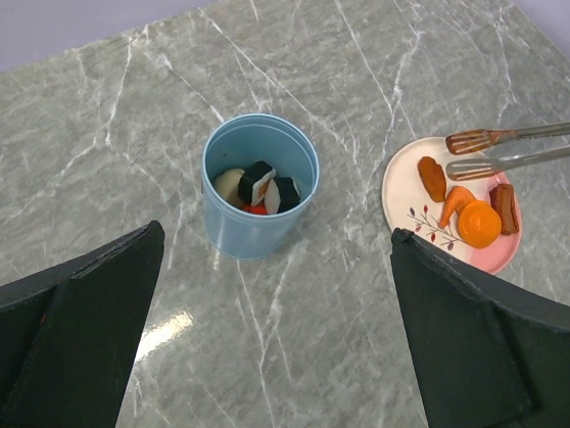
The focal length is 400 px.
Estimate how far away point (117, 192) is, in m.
0.480
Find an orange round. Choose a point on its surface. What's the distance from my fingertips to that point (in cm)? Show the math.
Where the fingertips would meet: pixel (275, 236), depth ~ 14.9 cm
Orange round: pixel (480, 224), depth ~ 51.6 cm
Ahead = object depth - fingertip depth = 51.6 - 14.9 = 36.7 cm
Right of the fingertips ~ 25.1 cm
Down from the fingertips ~ 2.9 cm
Total distance = sqrt(ahead**2 + right**2 + down**2) = sqrt(36.7**2 + 25.1**2 + 2.9**2) = 44.6 cm
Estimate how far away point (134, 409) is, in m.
0.399
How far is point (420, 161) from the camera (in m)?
0.567
